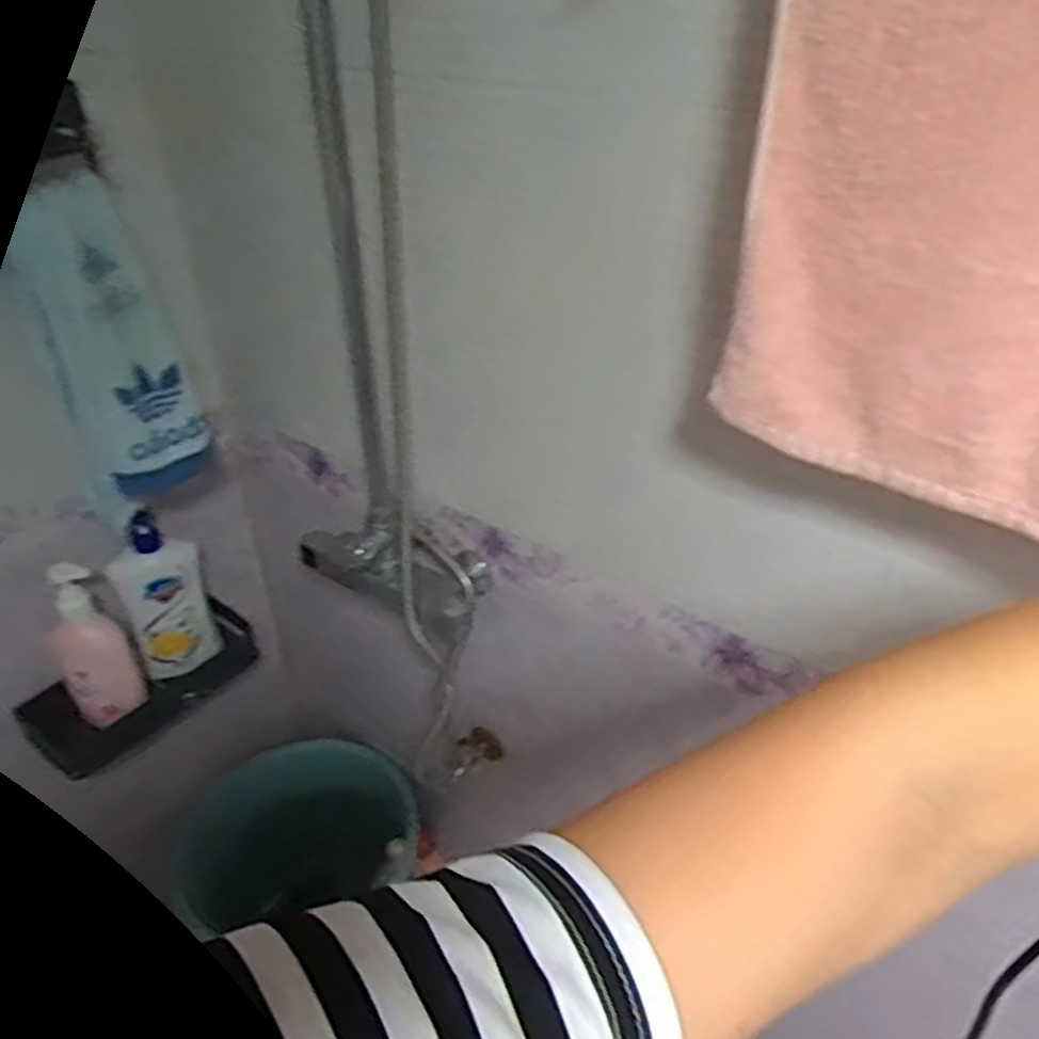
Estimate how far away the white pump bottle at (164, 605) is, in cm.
114.0
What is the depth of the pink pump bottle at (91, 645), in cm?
105.5
